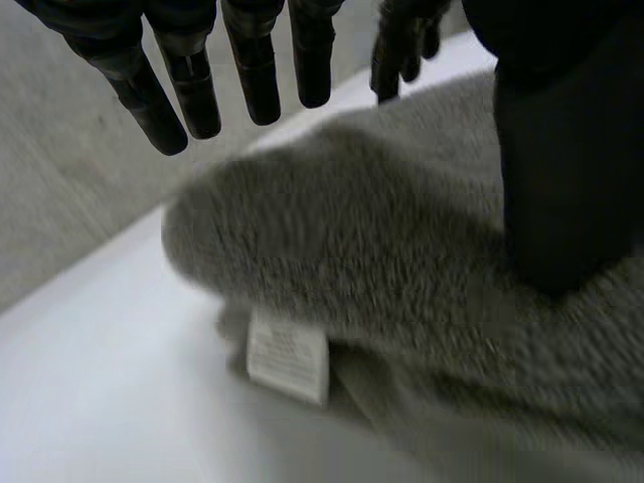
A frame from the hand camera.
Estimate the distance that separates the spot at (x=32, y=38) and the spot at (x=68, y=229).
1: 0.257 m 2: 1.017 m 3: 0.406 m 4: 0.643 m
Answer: 1
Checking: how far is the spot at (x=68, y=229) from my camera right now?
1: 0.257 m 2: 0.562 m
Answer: 2
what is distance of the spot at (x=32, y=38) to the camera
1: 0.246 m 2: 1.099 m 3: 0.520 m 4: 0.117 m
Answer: 3
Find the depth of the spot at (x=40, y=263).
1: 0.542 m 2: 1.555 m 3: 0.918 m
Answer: 1
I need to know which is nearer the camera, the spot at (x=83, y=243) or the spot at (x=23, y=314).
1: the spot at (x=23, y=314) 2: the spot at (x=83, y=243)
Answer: 1
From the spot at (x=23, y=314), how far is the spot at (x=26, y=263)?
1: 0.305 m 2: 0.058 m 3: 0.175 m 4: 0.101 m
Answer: 4
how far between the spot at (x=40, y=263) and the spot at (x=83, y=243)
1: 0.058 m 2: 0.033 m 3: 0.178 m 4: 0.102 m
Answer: 1
